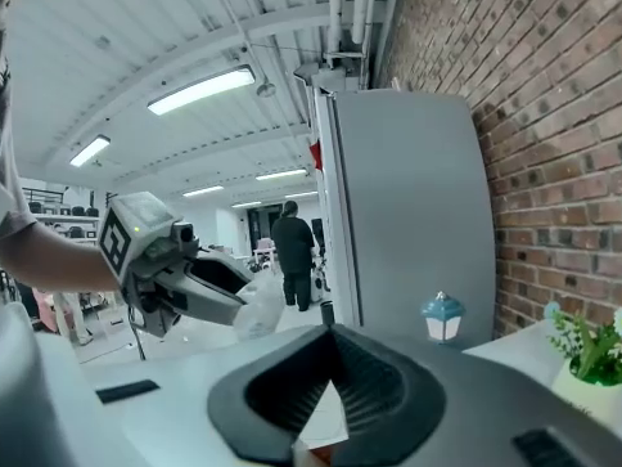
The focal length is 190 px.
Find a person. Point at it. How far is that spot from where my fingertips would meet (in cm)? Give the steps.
Where the fingertips would meet: pixel (319, 321), depth ~ 10.7 cm
Person: pixel (294, 254), depth ~ 236.8 cm
Forward = object depth - fingertip depth = 236.8 - 10.7 = 226.1 cm
Right of the fingertips ~ -44.3 cm
Down from the fingertips ~ 24.4 cm
Straight-line distance = sqrt(forward**2 + right**2 + down**2) = sqrt(226.1**2 + (-44.3)**2 + 24.4**2) = 231.7 cm
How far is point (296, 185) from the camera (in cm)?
349.5
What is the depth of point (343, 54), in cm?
128.9
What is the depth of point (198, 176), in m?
3.364
